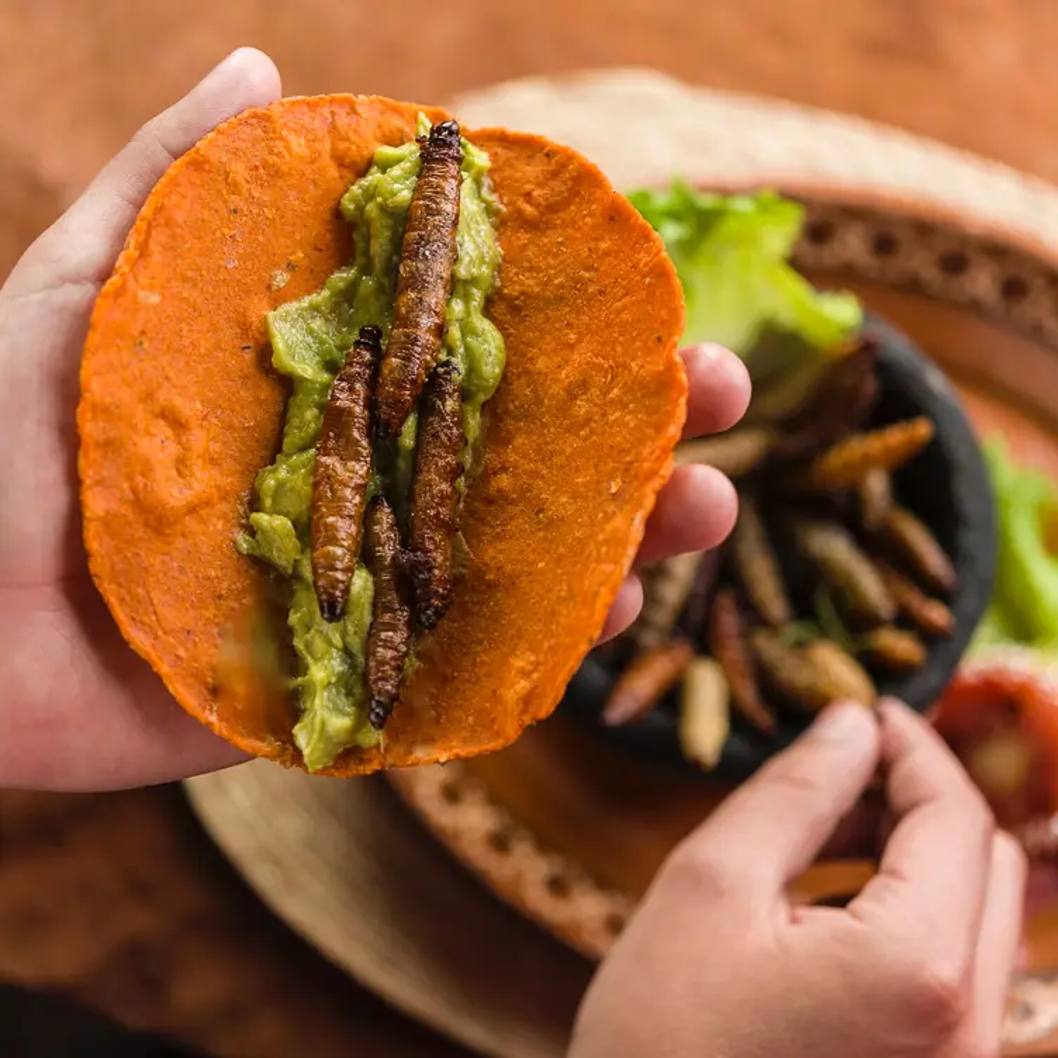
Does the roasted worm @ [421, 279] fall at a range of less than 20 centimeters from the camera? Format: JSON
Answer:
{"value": false}
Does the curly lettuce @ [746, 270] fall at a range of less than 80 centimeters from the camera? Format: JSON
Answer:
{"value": true}
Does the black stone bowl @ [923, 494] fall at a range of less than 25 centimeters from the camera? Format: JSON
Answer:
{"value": false}
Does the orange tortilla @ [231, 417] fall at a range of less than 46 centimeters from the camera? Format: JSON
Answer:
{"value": true}
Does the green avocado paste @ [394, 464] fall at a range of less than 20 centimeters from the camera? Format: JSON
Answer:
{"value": false}
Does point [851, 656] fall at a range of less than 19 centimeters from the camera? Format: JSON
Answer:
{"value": false}
